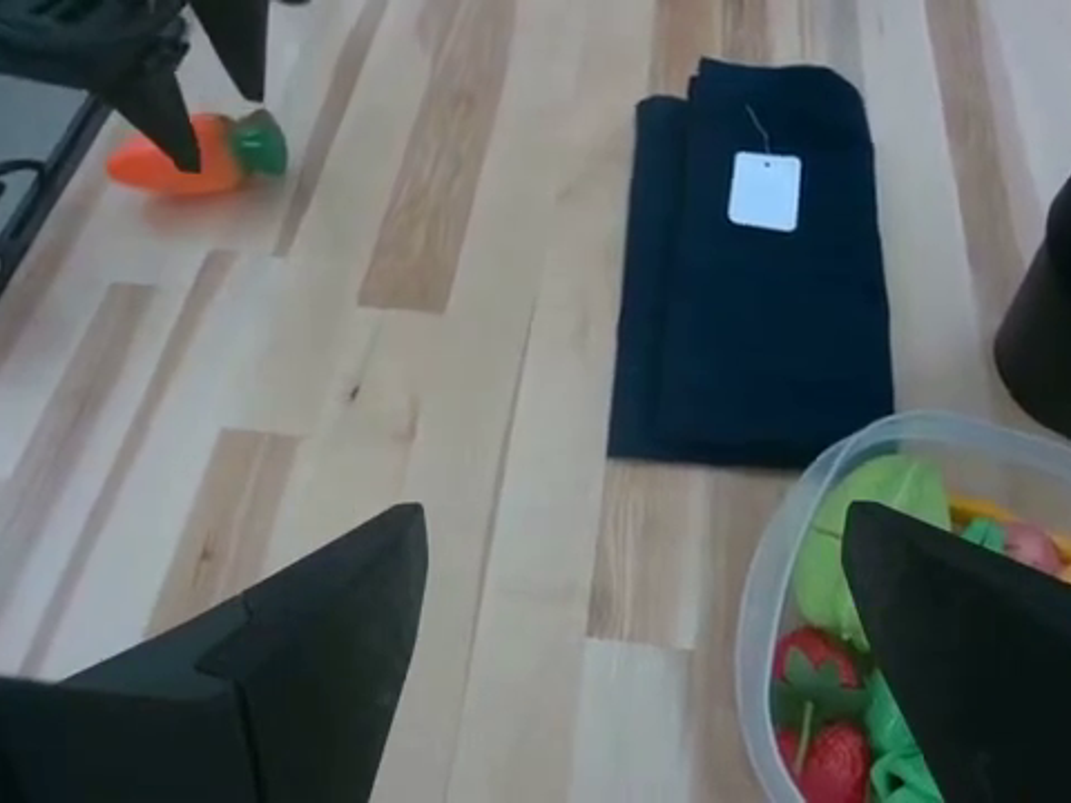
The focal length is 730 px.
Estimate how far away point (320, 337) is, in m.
0.357
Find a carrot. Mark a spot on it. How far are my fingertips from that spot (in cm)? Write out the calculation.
Where the fingertips would meet: at (640, 529), depth ≈ 10.9 cm
Carrot: at (242, 143), depth ≈ 38.6 cm
Forward = object depth - fingertip depth = 38.6 - 10.9 = 27.7 cm
Right of the fingertips ≈ -18.6 cm
Down from the fingertips ≈ -15.9 cm
Straight-line distance = sqrt(forward^2 + right^2 + down^2) = sqrt(27.7^2 + (-18.6)^2 + (-15.9)^2) = 37.0 cm
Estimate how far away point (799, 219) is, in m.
0.376
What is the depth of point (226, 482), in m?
0.322
